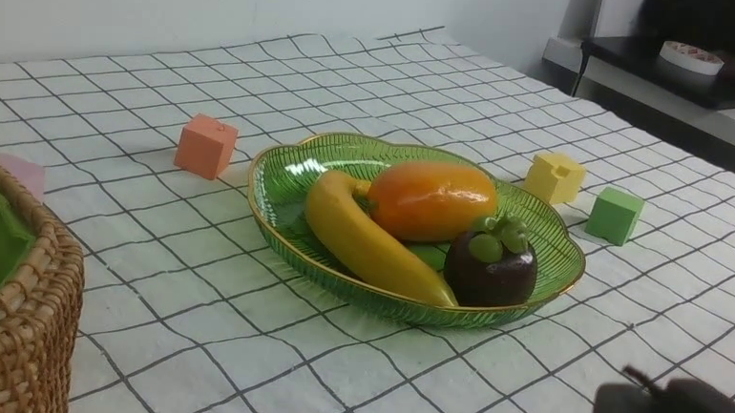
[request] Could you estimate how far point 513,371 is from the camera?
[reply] That's 56.4 centimeters.
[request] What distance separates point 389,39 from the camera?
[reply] Maybe 121.8 centimeters.
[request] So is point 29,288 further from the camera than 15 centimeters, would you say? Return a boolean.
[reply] true
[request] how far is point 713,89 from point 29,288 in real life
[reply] 126.9 centimeters or so.
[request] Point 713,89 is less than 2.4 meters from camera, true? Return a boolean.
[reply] true
